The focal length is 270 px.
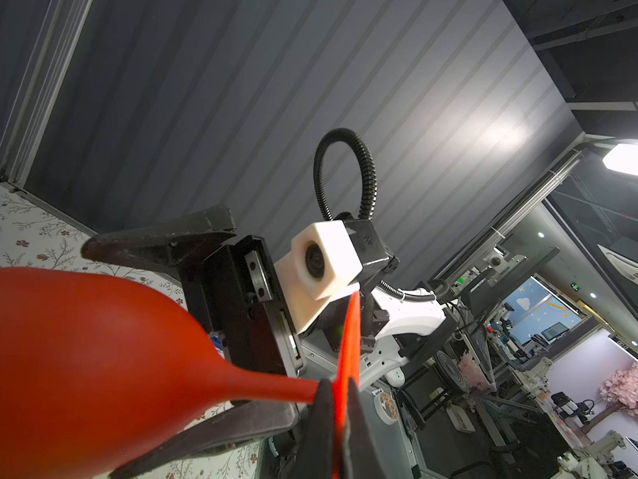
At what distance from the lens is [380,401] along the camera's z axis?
2.865 ft

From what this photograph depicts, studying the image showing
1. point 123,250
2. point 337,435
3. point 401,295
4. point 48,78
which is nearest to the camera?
point 337,435

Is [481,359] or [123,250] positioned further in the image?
[481,359]

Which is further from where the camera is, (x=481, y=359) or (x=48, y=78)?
(x=481, y=359)

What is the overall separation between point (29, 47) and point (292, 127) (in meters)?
0.497

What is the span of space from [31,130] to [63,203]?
0.158 m

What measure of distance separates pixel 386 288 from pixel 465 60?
1.719ft

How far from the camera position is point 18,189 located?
0.646 m

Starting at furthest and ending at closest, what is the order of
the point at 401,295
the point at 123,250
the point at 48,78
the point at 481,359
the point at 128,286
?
the point at 481,359 → the point at 48,78 → the point at 401,295 → the point at 123,250 → the point at 128,286

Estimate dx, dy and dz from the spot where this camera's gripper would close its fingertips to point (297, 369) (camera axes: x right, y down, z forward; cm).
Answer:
(-1.8, 2.8, 8.1)

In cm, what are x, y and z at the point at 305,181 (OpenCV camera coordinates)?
(-3.1, -13.4, 67.1)

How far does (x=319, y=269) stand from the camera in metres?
0.153

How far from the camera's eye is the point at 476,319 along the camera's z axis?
578 millimetres

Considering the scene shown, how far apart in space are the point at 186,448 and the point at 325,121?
0.605m

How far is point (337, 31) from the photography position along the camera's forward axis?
55.0cm

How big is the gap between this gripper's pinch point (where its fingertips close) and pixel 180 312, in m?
0.063

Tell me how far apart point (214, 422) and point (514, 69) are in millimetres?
792

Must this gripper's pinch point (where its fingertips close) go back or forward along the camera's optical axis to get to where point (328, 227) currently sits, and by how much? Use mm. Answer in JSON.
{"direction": "forward", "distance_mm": 53}

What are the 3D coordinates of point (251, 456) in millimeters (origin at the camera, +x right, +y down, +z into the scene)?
(-130, 390, 526)

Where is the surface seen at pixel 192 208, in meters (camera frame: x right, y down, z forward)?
(-0.317, -0.074, 0.698)

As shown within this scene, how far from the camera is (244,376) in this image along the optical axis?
93mm

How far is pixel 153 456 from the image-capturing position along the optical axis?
0.369 feet

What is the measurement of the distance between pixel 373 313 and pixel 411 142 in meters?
0.466

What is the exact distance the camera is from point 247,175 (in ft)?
2.180

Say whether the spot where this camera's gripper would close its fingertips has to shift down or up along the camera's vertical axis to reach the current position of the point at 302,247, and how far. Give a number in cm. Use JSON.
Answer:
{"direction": "up", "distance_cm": 4.6}

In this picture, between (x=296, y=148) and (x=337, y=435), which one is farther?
(x=296, y=148)

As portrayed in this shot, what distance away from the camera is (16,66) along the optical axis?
1.777 ft
